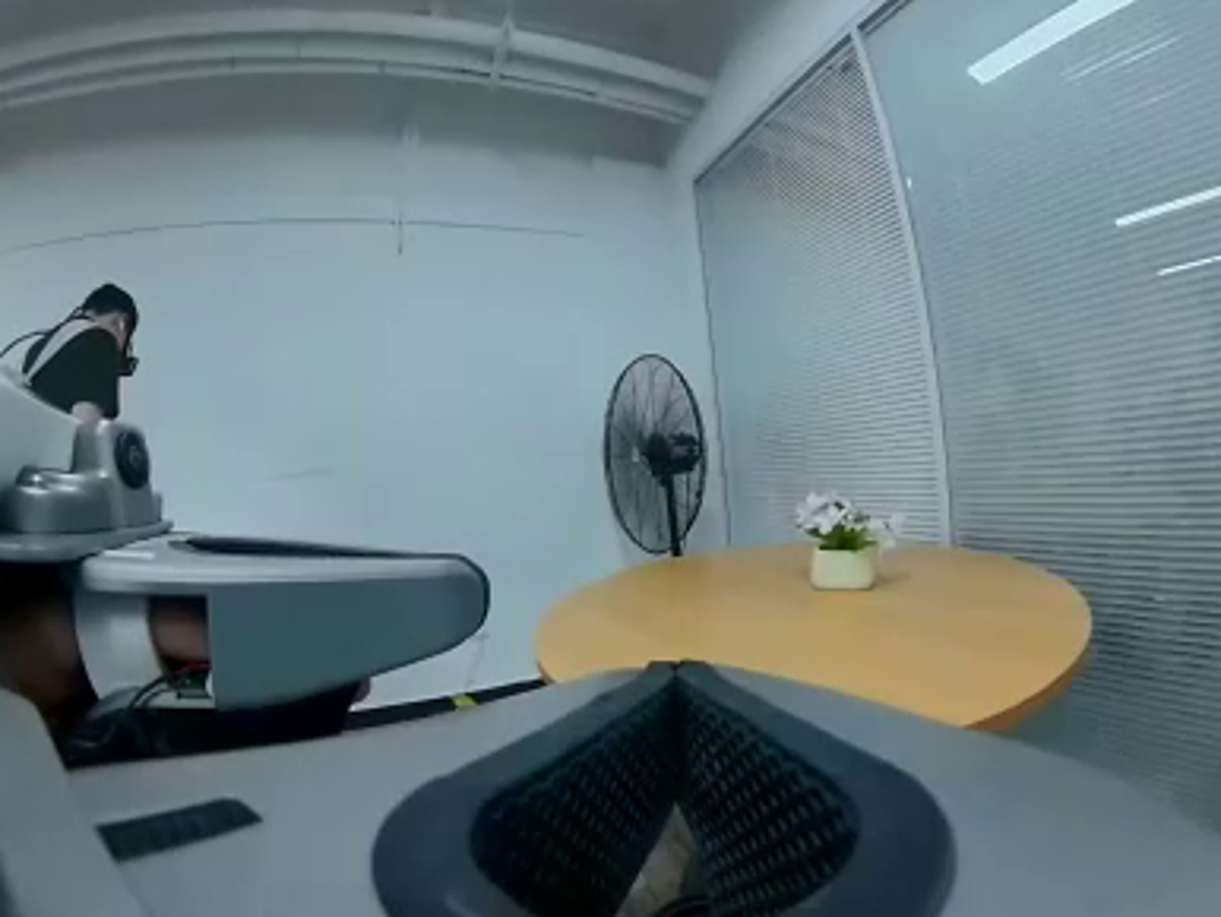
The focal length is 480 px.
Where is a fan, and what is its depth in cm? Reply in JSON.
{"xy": [656, 453], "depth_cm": 186.8}
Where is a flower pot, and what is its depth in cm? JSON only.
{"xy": [833, 570], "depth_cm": 86.7}
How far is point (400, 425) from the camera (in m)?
1.778
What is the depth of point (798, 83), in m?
1.535
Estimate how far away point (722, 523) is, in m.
2.174
